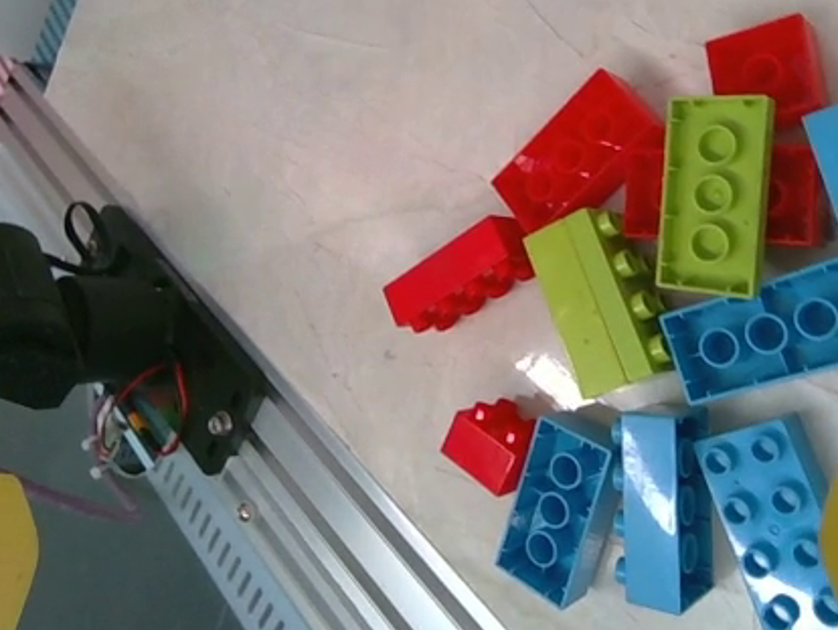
1. Which side of the legos would you tap to send it toward the middle of the picture, left or right? Return JSON.
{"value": "right"}
2. After a horizontal flip of this frame, like a selfie preview, where would the legos appear: left or right? Return JSON.
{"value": "left"}
